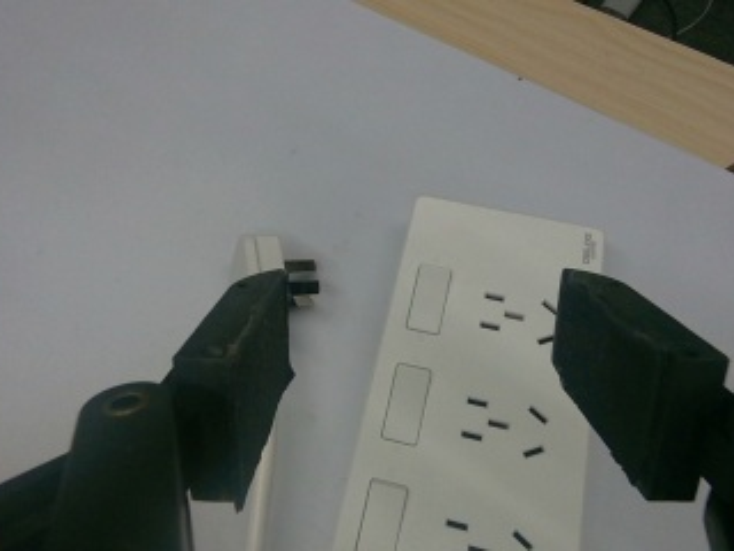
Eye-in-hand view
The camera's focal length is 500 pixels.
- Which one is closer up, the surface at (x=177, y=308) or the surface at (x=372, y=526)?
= surface at (x=372, y=526)
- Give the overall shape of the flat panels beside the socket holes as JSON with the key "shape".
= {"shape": "rectangle"}
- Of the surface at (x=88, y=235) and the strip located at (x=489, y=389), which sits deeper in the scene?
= surface at (x=88, y=235)
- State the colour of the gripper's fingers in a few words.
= Black
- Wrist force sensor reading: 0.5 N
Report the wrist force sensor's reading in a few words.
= 0.5 N
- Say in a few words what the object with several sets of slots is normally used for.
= Powering several electrical devices
